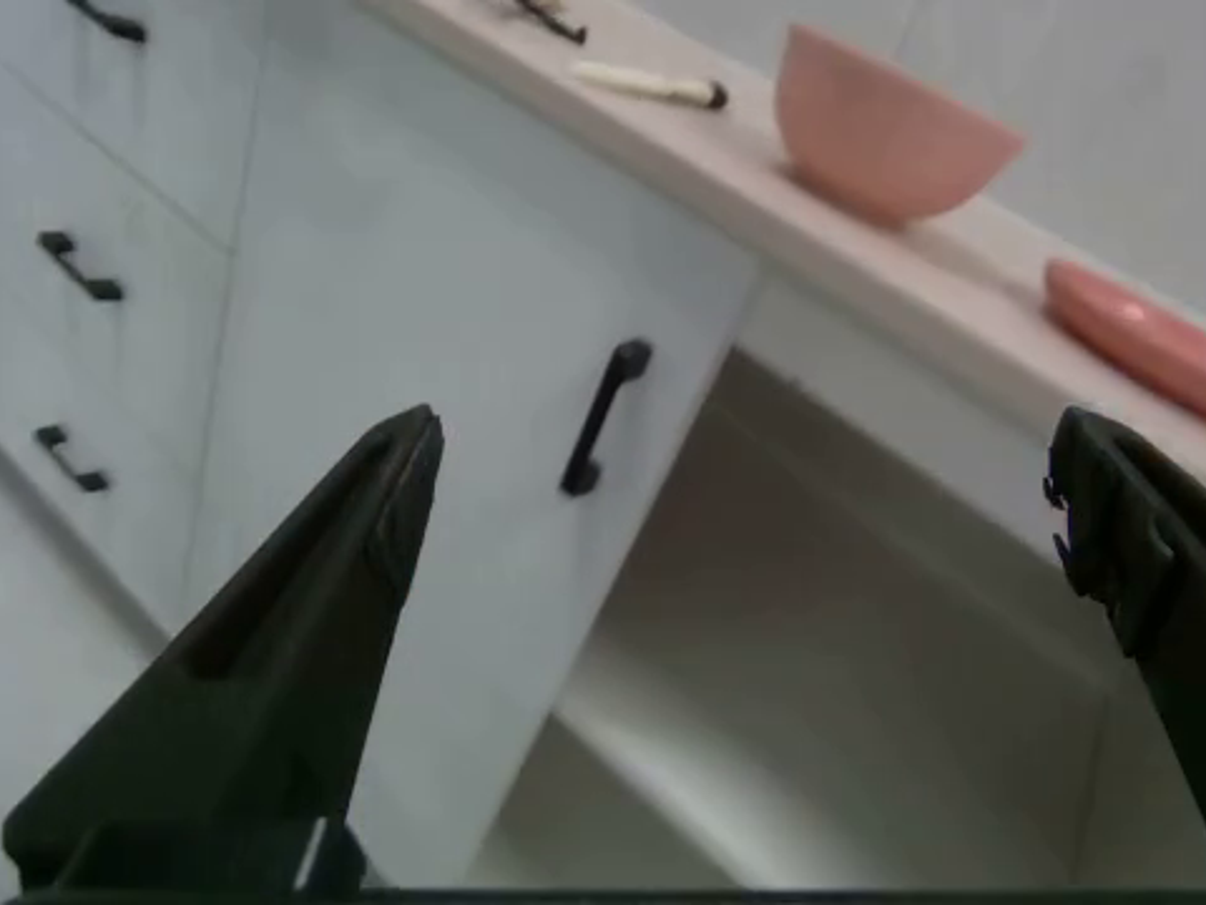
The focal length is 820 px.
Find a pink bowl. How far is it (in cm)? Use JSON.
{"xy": [898, 152], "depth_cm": 39.8}
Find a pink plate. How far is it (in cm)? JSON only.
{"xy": [1162, 350], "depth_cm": 37.4}
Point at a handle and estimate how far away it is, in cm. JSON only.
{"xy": [631, 355], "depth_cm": 41.9}
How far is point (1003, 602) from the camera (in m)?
0.85
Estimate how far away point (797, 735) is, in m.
0.61
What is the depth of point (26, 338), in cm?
87.8
